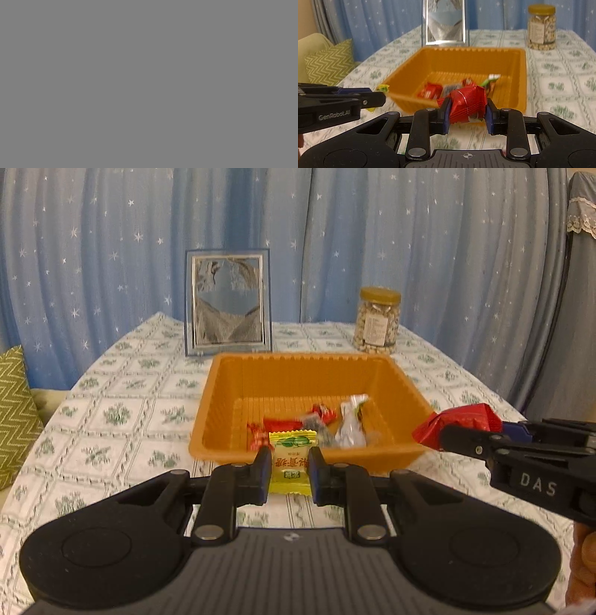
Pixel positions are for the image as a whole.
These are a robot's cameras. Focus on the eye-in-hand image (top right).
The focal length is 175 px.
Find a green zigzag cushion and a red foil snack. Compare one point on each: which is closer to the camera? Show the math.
Green zigzag cushion: at (329, 64), depth ≈ 80.5 cm
Red foil snack: at (468, 104), depth ≈ 12.4 cm
Compare the depths: 12.4 < 80.5
Closer: red foil snack
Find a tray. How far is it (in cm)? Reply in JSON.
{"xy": [522, 76], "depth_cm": 30.0}
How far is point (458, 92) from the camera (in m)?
0.131
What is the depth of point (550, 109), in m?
0.298
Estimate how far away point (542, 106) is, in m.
0.309
